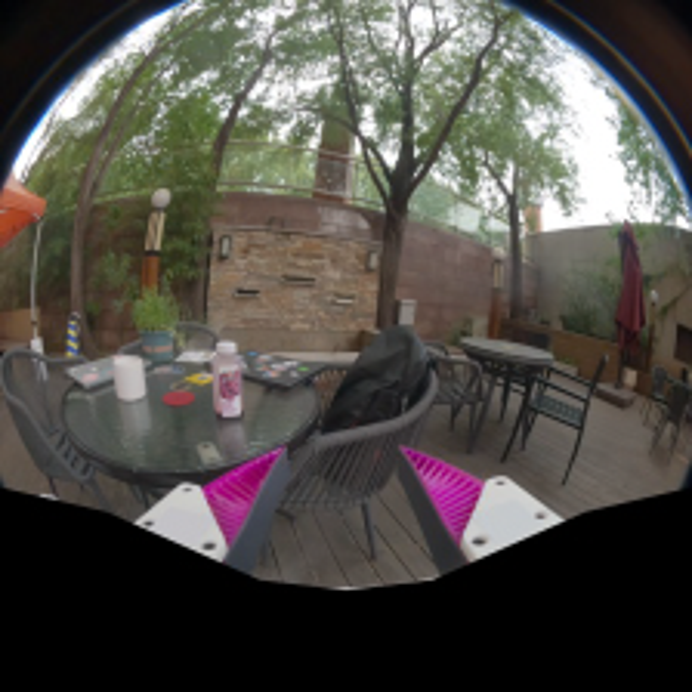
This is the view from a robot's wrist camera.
The camera is separated from the dark bag near (x=384, y=381) by 0.728m.
In this image, the depth of the brick wall near (x=295, y=279) is roughly 3.533m.
The distance from the camera to the white cup near (x=131, y=375) is 0.480m.
The straight-line distance between the white cup near (x=131, y=375) and the brick wall near (x=295, y=279) is 3.204m.
Of the bottle near (x=227, y=378) and the surface at (x=220, y=261), the one sitting further away is the surface at (x=220, y=261).
The real-world distance between the surface at (x=217, y=304) and the bottle near (x=227, y=378) is approximately 3.137m.
As for the surface at (x=196, y=236) and the surface at (x=140, y=325), the farther away is the surface at (x=196, y=236).
